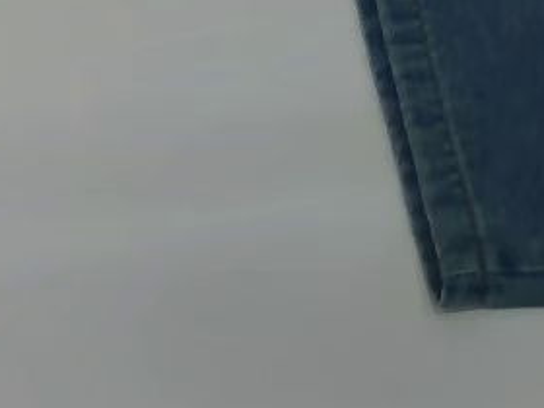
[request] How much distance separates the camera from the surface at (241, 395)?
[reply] Approximately 415 millimeters
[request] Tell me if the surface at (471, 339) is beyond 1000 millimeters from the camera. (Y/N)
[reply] N
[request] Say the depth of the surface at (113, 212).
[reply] Approximately 444 millimeters
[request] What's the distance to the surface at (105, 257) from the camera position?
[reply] Approximately 438 millimeters
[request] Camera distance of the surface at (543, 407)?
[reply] Approximately 405 millimeters
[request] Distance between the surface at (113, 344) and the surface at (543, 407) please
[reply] Approximately 152 millimeters
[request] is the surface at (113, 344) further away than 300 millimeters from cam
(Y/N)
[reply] Y
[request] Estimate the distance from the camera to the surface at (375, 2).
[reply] Approximately 462 millimeters
